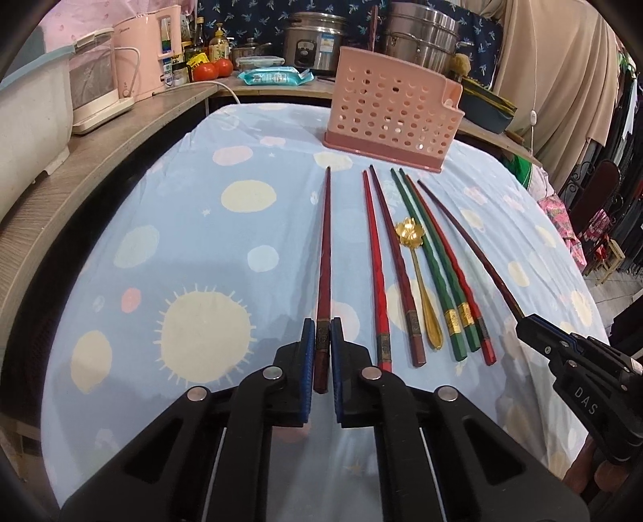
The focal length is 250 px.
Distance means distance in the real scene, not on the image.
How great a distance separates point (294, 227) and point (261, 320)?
0.087 meters

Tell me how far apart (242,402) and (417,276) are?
16.5cm

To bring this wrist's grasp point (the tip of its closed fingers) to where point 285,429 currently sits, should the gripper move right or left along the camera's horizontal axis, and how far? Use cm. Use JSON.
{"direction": "left", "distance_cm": 2.0}

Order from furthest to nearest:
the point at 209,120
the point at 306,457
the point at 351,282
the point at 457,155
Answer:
the point at 457,155
the point at 209,120
the point at 351,282
the point at 306,457

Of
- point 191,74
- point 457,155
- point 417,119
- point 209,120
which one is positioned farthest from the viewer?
point 191,74

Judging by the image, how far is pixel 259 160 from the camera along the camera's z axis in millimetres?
263

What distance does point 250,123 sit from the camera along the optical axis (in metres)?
0.340

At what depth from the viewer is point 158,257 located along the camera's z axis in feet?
0.536

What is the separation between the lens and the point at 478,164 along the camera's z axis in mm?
409

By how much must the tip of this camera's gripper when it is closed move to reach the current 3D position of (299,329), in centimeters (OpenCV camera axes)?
(-1.4, 0.8, 1.9)

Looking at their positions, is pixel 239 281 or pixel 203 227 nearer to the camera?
pixel 239 281

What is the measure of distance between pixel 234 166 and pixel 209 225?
0.318 feet

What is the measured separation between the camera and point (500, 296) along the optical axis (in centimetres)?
18.8

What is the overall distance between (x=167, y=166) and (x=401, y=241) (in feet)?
0.911

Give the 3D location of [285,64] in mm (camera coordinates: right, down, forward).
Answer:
(-133, -701, 673)

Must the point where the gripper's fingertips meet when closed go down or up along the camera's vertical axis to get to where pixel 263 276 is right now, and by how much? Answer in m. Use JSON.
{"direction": "up", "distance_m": 0.023}

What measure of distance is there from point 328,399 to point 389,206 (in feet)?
0.625

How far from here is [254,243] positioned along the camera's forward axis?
0.188 meters

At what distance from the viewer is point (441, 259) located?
8.10 inches

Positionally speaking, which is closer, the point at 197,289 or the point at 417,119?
the point at 197,289

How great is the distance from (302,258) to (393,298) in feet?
0.241

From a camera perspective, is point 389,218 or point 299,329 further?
point 389,218

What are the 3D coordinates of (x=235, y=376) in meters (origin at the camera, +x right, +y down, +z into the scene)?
(-0.049, 0.066, 0.123)

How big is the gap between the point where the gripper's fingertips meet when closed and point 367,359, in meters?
0.043

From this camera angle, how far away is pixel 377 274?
182 mm

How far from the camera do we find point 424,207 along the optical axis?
0.817 ft

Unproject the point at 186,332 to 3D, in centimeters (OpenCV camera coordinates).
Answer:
(-8.5, 4.5, 13.4)
